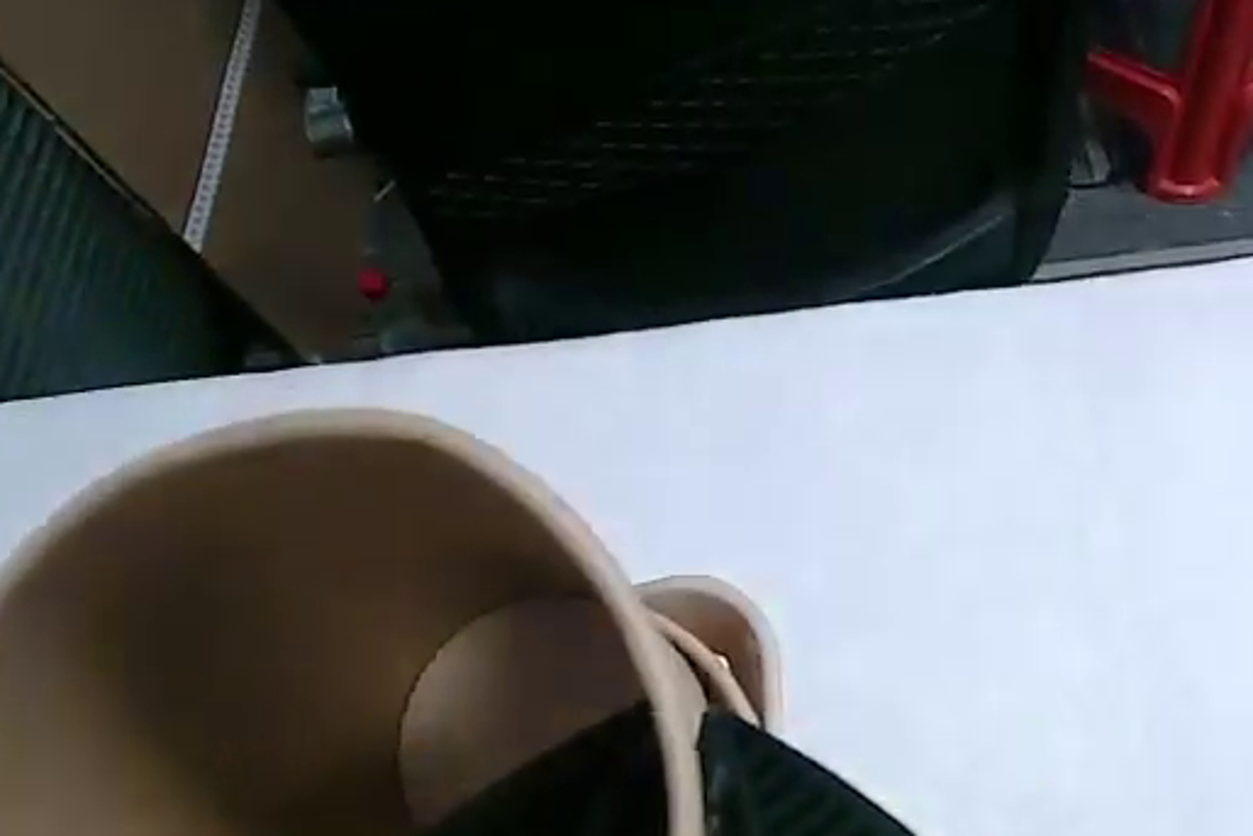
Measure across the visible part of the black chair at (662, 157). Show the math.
Physical size ≈ 42.8 cm
Edges: (379, 157), (1071, 157)
Apparent size = 1071 - 379 = 692 px
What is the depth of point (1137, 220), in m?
1.273
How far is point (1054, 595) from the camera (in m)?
0.344
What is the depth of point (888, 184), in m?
0.697
